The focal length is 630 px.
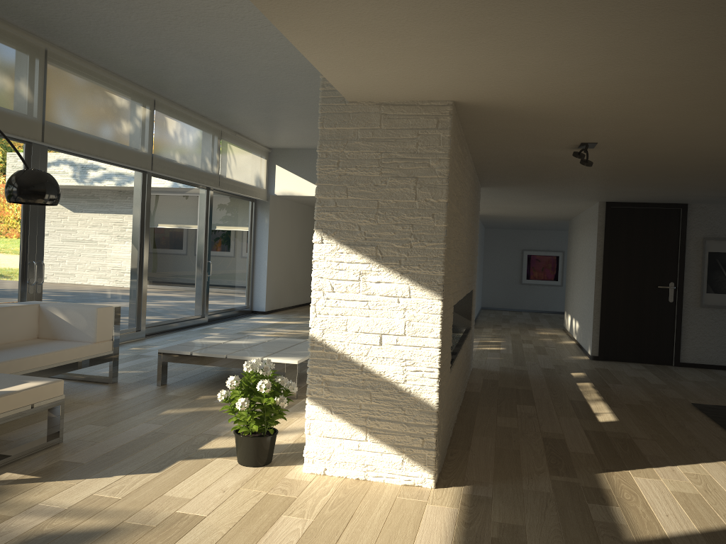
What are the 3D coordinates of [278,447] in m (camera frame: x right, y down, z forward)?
(-0.50, 1.09, 3.73)

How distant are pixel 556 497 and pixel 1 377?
310 centimetres

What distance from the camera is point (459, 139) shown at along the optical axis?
3.59 metres

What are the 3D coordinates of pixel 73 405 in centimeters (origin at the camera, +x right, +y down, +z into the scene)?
(-206, 101, 448)

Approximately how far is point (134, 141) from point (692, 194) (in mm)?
6222

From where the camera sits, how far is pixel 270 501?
2.92m

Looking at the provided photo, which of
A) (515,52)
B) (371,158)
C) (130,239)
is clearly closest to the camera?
(515,52)

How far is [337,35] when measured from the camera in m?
2.28

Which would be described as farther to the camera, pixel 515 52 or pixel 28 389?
pixel 28 389

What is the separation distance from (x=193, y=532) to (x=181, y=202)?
269 inches

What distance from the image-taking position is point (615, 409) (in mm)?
5104

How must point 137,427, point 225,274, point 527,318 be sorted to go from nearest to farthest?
point 137,427 → point 225,274 → point 527,318

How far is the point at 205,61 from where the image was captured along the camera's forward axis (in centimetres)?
634

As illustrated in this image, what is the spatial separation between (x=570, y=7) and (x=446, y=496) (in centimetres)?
225

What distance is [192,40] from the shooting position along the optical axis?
5.71 meters

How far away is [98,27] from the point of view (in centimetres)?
551

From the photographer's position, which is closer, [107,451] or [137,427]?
[107,451]

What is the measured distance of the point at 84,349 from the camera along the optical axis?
4.85m

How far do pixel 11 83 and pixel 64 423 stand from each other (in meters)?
3.26

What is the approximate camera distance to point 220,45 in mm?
5837

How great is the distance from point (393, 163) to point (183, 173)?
5971 mm

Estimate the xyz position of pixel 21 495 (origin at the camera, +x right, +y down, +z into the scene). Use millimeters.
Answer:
(-1551, 1053, 2856)

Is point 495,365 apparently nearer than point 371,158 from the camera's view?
No
